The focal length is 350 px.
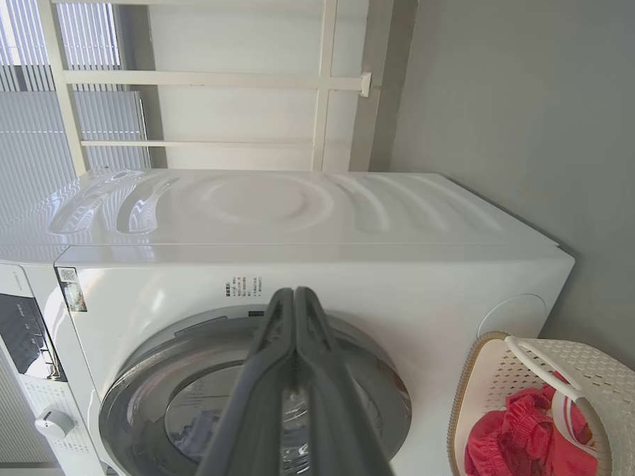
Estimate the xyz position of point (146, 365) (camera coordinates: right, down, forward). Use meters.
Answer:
(-0.207, 0.157, 0.397)

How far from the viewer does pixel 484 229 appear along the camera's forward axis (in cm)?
52.1

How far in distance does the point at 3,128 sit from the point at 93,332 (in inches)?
43.66

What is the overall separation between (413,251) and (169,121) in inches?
38.39

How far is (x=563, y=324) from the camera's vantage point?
511 millimetres

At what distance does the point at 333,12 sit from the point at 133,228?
0.900 m

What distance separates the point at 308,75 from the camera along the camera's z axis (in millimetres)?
1039

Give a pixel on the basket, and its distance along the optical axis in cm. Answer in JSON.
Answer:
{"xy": [632, 405], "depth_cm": 34.2}

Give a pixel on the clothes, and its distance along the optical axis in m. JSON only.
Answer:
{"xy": [501, 446], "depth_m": 0.439}

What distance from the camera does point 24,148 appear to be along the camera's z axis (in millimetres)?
1076

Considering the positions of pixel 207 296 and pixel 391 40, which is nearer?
pixel 207 296

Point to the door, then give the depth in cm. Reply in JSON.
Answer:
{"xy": [143, 389], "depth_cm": 41.9}

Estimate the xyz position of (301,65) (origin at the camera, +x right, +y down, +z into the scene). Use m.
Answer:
(-0.050, -0.553, 1.102)

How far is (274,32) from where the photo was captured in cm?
105.6

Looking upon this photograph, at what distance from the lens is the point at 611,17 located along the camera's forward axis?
1.429 feet

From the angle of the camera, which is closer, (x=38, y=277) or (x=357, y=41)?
(x=38, y=277)

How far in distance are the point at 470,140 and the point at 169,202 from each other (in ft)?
1.980

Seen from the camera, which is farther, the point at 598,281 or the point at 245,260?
the point at 598,281

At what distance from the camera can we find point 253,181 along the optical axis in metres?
0.650

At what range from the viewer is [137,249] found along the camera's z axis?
406mm
